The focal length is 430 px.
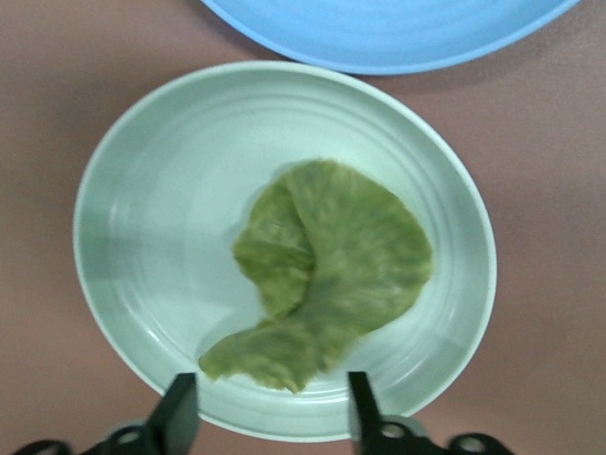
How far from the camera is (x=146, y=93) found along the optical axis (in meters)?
0.204

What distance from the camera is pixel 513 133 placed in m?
0.187

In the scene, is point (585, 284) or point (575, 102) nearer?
point (575, 102)

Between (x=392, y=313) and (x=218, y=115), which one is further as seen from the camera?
(x=392, y=313)

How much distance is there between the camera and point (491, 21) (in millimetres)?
155

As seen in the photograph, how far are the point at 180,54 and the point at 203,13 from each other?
0.021 meters

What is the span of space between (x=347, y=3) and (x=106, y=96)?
0.401 ft

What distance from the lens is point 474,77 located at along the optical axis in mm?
181

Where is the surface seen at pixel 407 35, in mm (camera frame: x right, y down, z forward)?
(41, -74, 167)

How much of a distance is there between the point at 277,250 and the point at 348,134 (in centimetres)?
6.6

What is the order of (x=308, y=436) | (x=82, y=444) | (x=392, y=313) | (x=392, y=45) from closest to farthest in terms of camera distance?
(x=392, y=45), (x=392, y=313), (x=308, y=436), (x=82, y=444)

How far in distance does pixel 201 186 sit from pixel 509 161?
0.146m

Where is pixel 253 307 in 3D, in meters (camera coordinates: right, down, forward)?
(-0.028, 0.044, 0.237)

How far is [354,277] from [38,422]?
270mm

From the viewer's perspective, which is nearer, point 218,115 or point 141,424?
point 141,424

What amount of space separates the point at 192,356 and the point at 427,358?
0.436 feet

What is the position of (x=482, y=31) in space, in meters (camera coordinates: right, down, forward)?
(0.065, -0.071, 0.156)

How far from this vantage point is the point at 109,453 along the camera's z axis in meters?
0.105

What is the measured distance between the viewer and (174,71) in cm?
19.8

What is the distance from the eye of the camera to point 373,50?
0.167 m

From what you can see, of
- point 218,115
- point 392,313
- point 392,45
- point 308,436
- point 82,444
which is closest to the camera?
point 392,45

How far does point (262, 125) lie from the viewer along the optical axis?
0.195m

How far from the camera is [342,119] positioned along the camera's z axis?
0.184 metres
